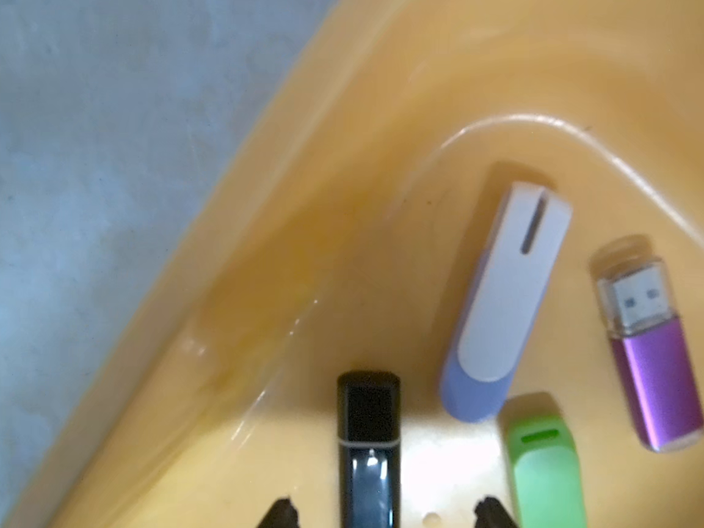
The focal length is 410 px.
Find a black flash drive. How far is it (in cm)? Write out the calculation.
Pixel: (369, 392)
Opposite edges: (340, 472), (399, 472)
Apparent size = 399 - 340 = 59 px
Real size ~ 1.6 cm
Distance = focal length * real size / apparent size = 410 * 1.6 / 59 = 11.1 cm
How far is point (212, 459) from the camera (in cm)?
12.3
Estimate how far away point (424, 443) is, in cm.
12.0
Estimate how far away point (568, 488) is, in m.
0.113
